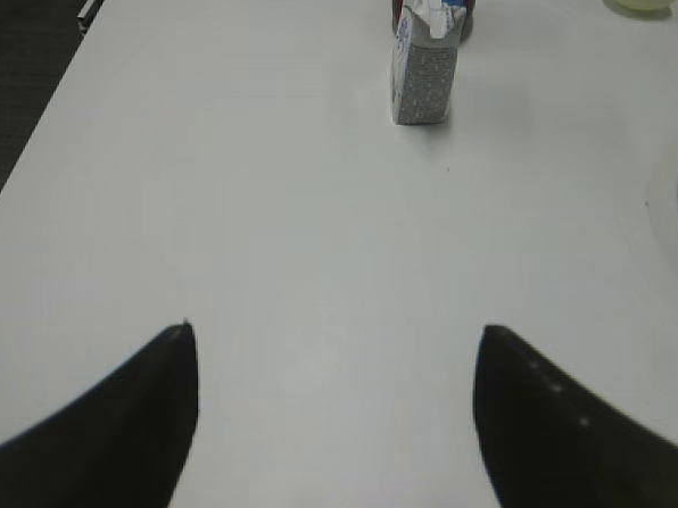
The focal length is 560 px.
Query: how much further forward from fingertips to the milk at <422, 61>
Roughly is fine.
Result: Approximately 284 millimeters.
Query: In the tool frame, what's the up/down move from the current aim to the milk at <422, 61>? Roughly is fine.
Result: Up: 41 millimeters.
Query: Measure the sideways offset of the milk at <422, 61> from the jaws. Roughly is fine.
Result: Right: 61 millimeters.
